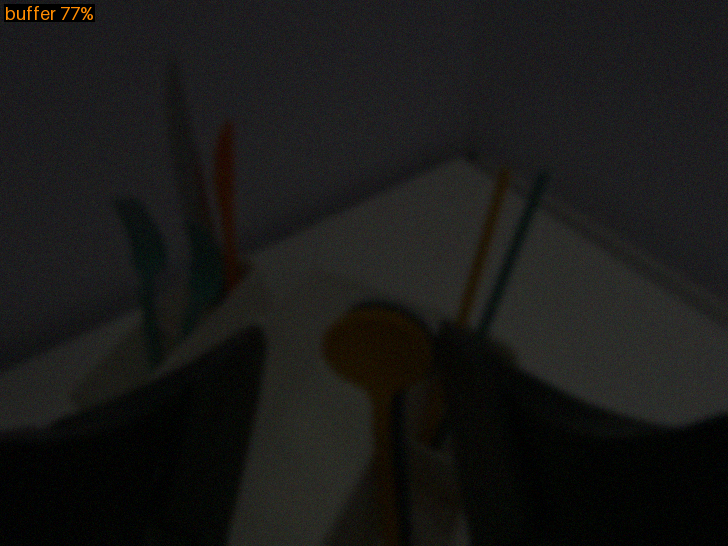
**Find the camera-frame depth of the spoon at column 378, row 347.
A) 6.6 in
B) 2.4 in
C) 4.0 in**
A

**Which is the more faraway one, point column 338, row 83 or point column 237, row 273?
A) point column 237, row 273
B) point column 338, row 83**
B

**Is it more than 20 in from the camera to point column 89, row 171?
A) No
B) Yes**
A

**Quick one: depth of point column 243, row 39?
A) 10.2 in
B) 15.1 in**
B

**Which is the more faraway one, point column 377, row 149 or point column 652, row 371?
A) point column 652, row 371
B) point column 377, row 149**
B

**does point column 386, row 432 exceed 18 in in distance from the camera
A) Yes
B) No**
B

